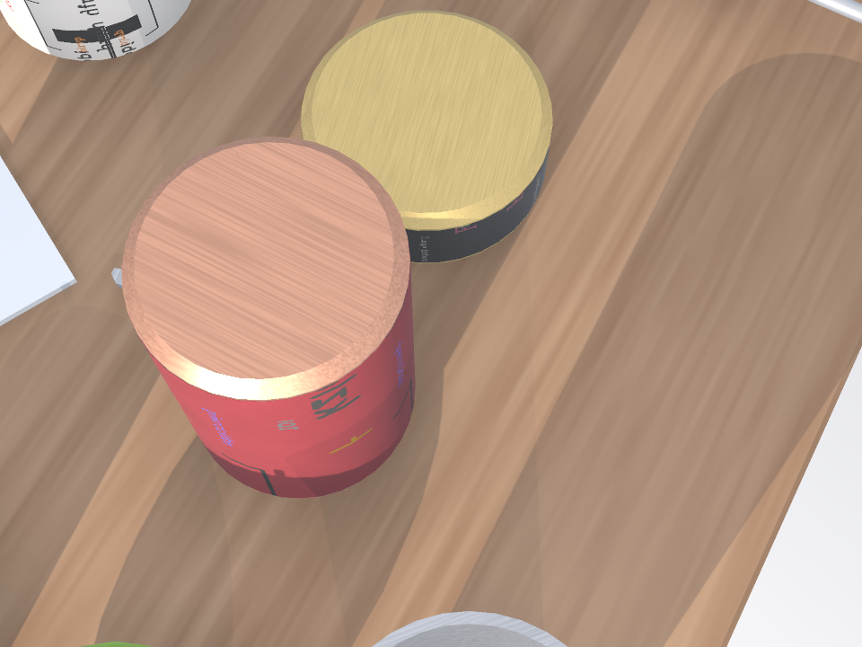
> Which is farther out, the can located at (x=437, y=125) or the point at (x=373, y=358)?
The can located at (x=437, y=125)
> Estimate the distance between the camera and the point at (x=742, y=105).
Roughly 18.3 inches
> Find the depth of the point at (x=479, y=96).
Roughly 16.7 inches
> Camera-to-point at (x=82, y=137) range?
Roughly 18.1 inches
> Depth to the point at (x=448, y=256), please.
Roughly 17.0 inches
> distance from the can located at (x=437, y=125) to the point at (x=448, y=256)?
Roughly 1.8 inches
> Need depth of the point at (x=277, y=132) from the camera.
Roughly 18.1 inches
